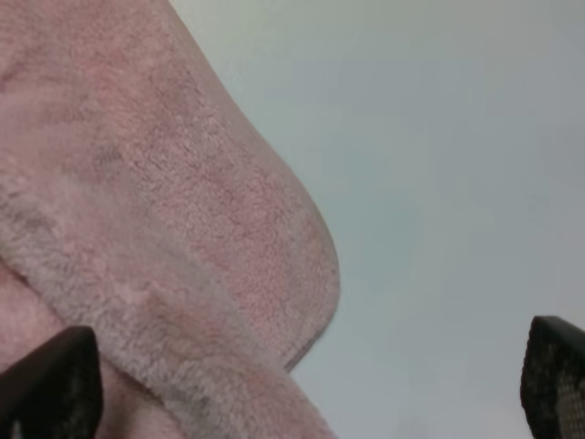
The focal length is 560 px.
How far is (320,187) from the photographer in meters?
0.24

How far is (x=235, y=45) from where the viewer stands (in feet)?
0.76

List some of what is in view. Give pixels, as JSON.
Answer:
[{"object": "towel", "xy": [137, 229]}]

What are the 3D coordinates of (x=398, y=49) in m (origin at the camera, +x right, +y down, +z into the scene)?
(0.049, -0.081, 0.262)

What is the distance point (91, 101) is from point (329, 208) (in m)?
0.11

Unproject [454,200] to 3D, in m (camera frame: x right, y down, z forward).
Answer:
(0.075, -0.010, 0.262)

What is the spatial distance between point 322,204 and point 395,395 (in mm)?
93

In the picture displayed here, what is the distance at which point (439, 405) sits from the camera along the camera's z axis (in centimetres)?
26.0

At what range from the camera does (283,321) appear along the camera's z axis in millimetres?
214

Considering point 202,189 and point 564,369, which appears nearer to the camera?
point 564,369

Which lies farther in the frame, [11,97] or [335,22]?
[335,22]

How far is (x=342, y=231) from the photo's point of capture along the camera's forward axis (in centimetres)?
24.5

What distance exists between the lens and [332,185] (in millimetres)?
245

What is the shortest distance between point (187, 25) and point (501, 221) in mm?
168

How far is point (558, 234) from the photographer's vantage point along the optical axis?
0.922ft

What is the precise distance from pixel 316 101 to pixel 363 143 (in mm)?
28

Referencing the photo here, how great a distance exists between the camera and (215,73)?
0.720 ft
